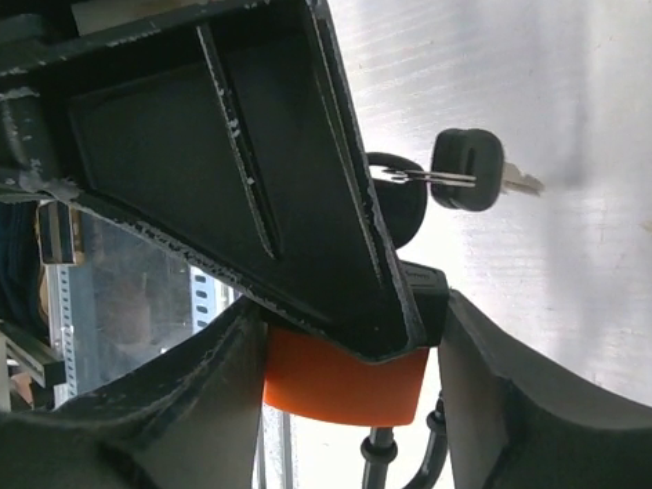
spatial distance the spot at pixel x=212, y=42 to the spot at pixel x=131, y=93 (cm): 2.3
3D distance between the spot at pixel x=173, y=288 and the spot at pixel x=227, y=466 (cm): 34.4
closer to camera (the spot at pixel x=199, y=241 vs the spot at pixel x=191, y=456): spot at pixel x=191, y=456
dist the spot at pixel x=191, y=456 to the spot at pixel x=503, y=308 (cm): 14.7
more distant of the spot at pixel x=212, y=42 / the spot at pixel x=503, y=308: spot at pixel x=503, y=308
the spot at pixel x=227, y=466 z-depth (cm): 9.7
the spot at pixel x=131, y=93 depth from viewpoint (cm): 11.4
